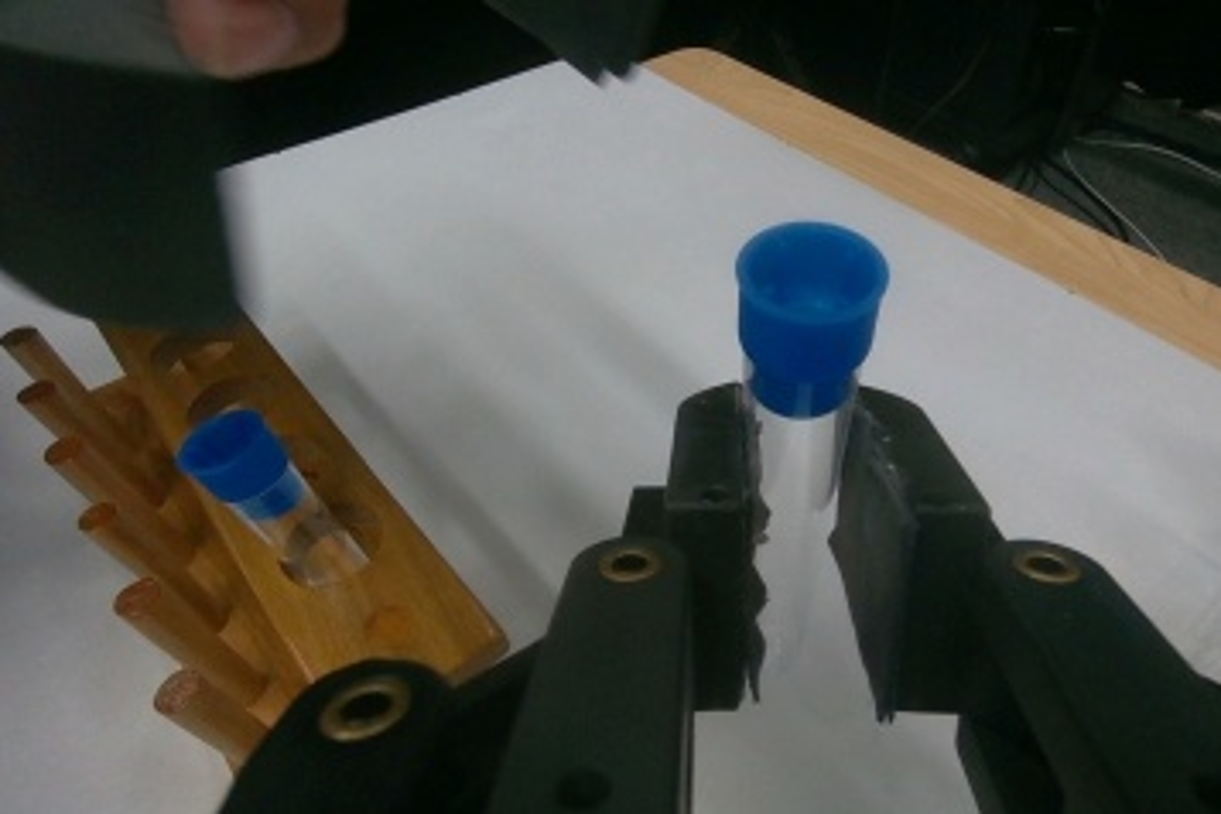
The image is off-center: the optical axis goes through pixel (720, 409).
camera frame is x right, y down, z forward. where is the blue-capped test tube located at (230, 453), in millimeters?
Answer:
-93, 8, 141
